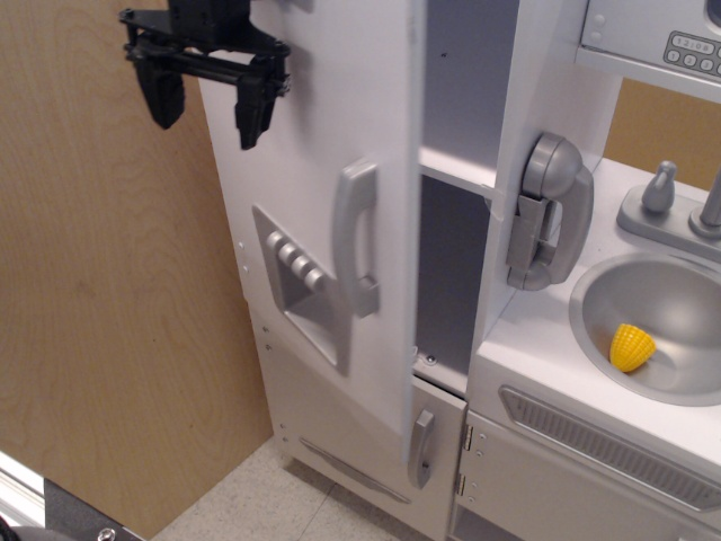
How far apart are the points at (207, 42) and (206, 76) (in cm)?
2.8
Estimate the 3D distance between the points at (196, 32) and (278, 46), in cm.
4.5
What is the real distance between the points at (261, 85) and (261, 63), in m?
0.013
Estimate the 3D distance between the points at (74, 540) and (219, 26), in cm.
26.4
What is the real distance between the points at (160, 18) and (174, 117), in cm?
6.4
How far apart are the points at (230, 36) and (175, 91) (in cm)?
6.5
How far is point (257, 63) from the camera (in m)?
0.388
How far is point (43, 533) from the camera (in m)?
0.264
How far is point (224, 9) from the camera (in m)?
0.375
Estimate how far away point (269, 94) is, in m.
0.397
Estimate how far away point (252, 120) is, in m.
0.402
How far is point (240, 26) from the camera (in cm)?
39.4
